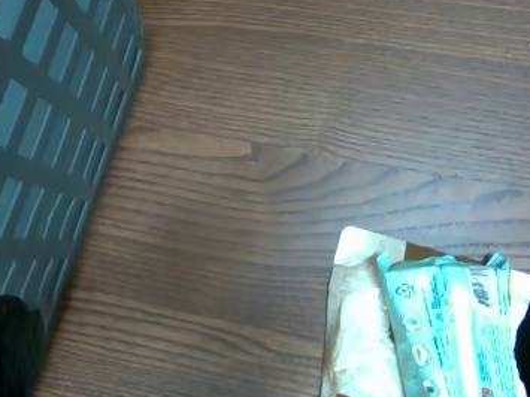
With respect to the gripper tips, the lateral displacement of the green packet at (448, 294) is 108 mm to the right.
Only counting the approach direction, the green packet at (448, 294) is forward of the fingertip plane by 149 mm.
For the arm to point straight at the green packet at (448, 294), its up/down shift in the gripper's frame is 127 mm down.
